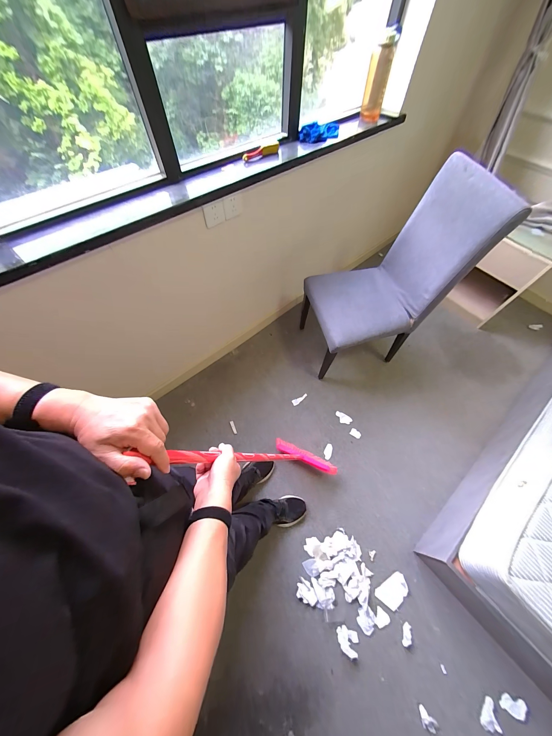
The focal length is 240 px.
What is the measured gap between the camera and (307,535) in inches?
44.58

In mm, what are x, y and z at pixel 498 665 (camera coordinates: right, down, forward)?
(851, 1137, 928)

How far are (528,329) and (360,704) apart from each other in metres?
2.33

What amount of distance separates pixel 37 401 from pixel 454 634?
162.4 centimetres

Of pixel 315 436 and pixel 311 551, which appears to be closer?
pixel 311 551

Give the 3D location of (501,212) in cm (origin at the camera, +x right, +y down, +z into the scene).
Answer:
(77.1, -53.2, 83.0)

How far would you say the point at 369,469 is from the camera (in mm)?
1293

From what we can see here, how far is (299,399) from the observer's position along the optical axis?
1.46 meters

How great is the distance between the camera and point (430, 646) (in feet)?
3.23

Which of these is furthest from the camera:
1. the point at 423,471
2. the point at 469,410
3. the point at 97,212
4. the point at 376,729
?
the point at 469,410

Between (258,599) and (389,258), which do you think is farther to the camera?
(389,258)

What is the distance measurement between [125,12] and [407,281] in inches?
49.01

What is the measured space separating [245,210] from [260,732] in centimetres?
191.7

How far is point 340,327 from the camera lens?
116.3 centimetres

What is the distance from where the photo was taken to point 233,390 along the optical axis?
1.50 m

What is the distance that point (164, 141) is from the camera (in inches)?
30.75

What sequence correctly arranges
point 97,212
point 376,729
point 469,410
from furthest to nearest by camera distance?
point 469,410 → point 376,729 → point 97,212

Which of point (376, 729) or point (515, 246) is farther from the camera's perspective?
point (515, 246)

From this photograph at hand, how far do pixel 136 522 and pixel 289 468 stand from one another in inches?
40.98

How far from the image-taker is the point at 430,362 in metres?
1.61

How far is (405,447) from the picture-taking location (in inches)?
52.74

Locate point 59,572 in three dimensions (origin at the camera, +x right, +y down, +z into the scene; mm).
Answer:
(-181, 171, 203)

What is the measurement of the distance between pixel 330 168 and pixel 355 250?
2.582 feet
